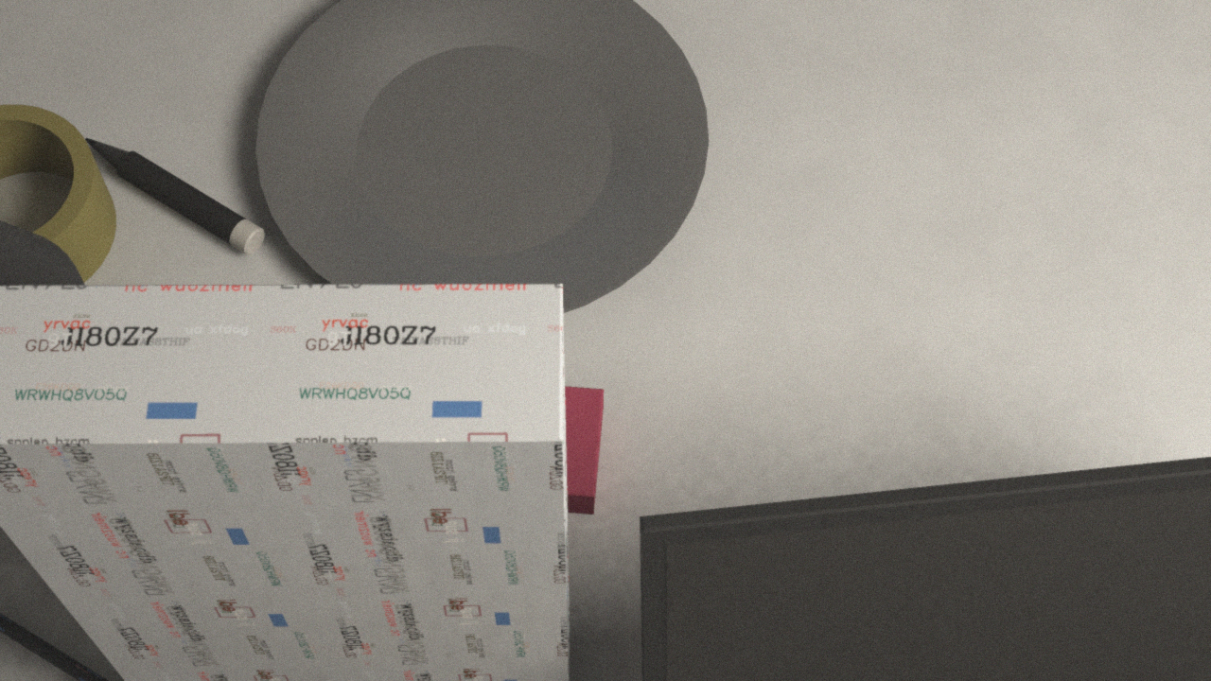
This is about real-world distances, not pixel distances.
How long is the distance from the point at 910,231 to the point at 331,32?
339mm

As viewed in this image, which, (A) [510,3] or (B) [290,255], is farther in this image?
(A) [510,3]

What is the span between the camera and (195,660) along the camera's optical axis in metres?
0.68

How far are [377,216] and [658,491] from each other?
0.22m

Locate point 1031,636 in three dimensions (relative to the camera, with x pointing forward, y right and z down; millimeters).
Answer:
(680, 172, 120)

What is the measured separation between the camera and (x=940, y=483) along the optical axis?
2.731 ft

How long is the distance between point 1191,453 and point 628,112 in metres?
0.35

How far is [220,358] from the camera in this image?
20.21 inches

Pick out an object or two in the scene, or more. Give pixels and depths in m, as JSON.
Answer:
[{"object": "marker", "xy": [183, 198], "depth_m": 0.888}]

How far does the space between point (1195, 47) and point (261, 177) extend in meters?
0.53

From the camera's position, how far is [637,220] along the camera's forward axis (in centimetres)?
88.8

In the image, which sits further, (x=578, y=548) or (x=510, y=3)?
(x=510, y=3)

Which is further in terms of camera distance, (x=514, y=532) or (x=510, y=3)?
(x=510, y=3)

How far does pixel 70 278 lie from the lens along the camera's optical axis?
660 millimetres

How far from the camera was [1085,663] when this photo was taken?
69.8 cm

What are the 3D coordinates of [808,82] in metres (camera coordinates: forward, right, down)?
(0.949, 0.114, -0.145)

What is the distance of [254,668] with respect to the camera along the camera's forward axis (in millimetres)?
694

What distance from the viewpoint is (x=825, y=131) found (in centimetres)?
93.3
